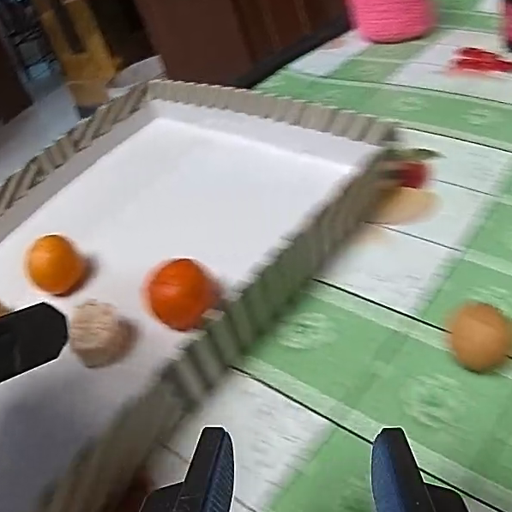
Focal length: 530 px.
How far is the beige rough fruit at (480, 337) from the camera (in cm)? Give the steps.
Real span ≈ 2.7 cm
Edge pixels: (454, 311), (504, 361)
Span in pixels = √((504 - 454)² + (361 - 311)²) = 71 px
Distance = focal length · real span / span in pixels = 530 · 2.7 / 71 = 20.2 cm
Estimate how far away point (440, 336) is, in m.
0.215
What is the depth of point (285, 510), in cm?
17.8
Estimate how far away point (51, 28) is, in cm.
190.0
